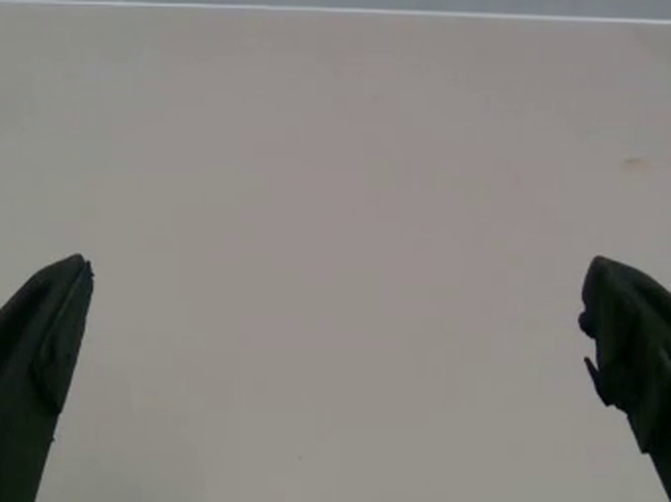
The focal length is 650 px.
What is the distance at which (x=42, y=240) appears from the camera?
1.374 ft

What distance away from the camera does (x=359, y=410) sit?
340mm

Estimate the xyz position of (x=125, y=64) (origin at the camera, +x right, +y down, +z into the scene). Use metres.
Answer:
(-0.193, -0.171, 0.591)

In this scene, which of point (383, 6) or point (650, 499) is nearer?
point (650, 499)

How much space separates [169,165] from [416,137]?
19.5 cm

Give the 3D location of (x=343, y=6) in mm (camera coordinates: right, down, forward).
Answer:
(7, -266, 723)

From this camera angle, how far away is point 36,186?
0.459m

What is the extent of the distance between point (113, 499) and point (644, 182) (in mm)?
428

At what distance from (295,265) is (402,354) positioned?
93mm

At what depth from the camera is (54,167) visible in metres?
0.475

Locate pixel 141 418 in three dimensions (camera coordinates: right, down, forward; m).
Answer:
(-0.102, 0.088, 0.329)

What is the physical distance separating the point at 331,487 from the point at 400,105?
0.351 metres

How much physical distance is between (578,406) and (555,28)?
0.463 m

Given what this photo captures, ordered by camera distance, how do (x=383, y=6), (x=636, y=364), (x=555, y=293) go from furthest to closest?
(x=383, y=6) → (x=555, y=293) → (x=636, y=364)

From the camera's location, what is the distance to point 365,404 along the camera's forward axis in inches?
13.48

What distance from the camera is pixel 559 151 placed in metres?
0.523

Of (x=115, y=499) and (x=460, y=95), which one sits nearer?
(x=115, y=499)

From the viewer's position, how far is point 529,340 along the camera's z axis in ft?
1.247

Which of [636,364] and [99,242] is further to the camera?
[99,242]

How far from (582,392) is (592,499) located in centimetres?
6.3

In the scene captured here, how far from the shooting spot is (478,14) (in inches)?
27.94

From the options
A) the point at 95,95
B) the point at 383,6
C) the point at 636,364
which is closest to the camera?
the point at 636,364

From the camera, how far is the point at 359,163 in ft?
1.634
